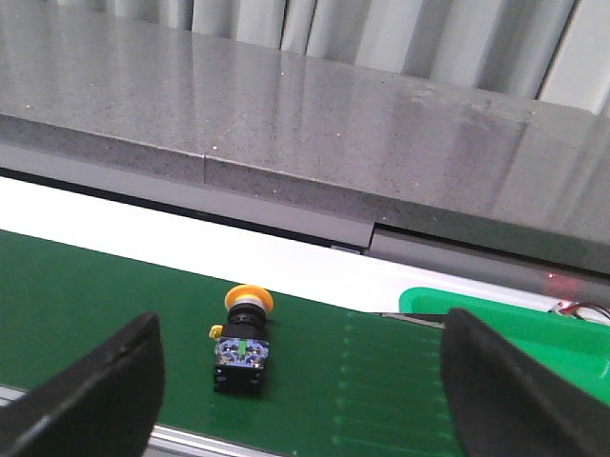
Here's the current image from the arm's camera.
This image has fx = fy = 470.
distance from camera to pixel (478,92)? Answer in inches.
36 inches
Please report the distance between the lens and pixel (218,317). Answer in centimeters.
37 centimeters
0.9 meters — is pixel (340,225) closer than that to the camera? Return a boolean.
True
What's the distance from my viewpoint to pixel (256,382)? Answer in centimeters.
31 centimeters
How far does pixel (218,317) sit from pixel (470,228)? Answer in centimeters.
31 centimeters
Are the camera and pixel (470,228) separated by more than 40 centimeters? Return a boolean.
True
